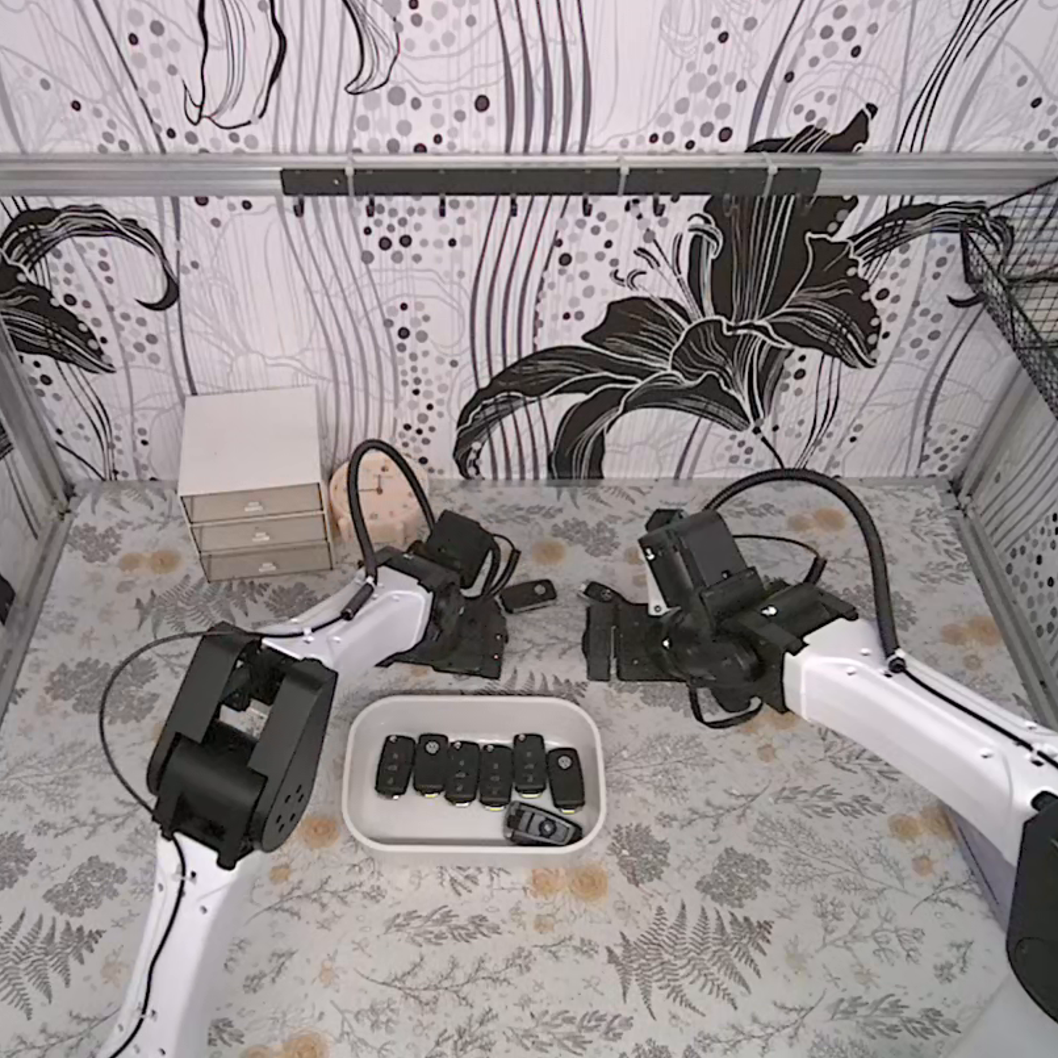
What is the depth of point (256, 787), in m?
0.600
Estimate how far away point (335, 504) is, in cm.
116.9
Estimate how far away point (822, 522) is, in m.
1.191
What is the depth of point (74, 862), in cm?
92.6
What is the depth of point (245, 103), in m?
0.899
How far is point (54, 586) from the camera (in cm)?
114.0
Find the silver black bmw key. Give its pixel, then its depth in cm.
(525, 820), 92.6 cm
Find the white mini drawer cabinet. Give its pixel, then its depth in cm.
(249, 460), 105.3 cm
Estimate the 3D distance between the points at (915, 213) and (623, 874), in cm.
73.4
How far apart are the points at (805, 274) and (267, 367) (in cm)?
62.0
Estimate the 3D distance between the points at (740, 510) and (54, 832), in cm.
86.0
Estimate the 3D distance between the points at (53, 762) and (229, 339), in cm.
50.2
